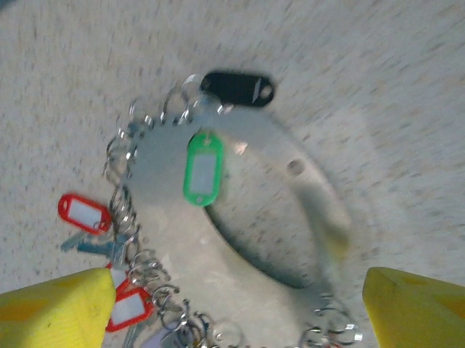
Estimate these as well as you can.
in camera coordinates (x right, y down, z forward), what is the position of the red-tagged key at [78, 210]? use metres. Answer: (-0.117, 0.025, 0.213)
